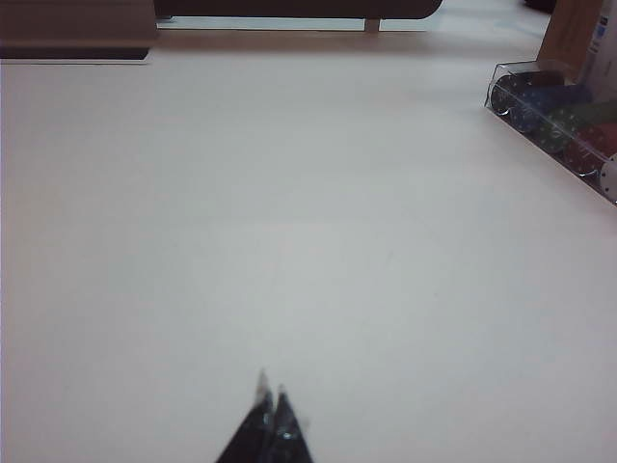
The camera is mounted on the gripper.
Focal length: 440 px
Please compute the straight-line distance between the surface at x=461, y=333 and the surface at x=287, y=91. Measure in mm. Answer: About 360 millimetres
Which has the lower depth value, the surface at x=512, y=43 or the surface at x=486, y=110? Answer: The surface at x=486, y=110
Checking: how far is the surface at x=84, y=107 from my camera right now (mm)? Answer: About 461 millimetres
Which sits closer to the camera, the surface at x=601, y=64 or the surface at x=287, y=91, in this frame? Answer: The surface at x=601, y=64
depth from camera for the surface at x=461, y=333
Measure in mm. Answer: About 249 millimetres
